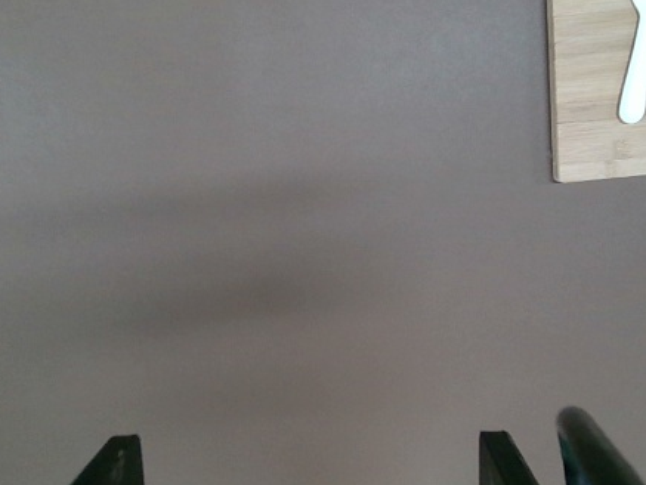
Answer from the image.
the point at (391, 333) camera distance:
579 millimeters
the point at (36, 382) z-depth:
615 millimeters
distance from camera to the point at (621, 73):
495 millimeters
